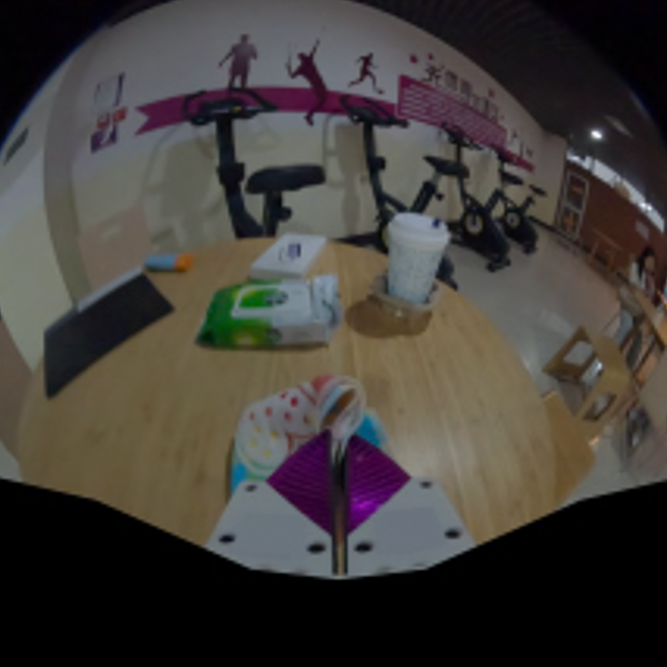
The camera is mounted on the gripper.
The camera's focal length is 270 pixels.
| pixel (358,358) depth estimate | 14 inches |
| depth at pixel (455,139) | 84 inches |
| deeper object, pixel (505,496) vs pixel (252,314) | pixel (252,314) |
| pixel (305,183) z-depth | 34 inches |
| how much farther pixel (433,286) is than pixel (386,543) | 14 inches |
